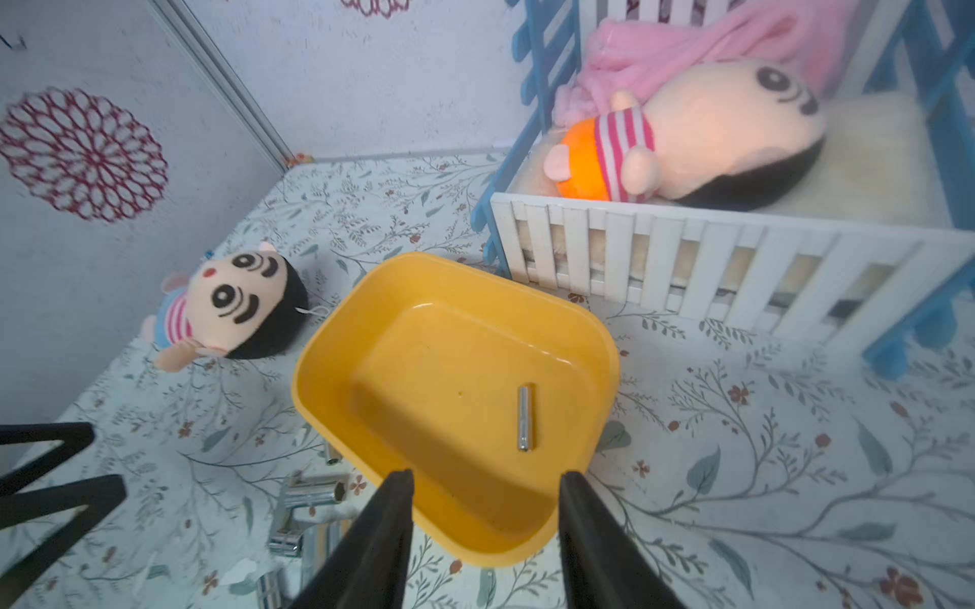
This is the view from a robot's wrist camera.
Does the plush doll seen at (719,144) need moving right or left to be centred horizontally in the frame? -> Left
Assuming the gripper stays put, which way should the toy crib be moved to align with it? Answer left or right. -> Left
Which way does the toy crib have to go in the picture to reach the plush doll? Up or down? -> Up
Does a 6 cm forward stroke of the gripper carry the fingertips past the toy crib? -> No
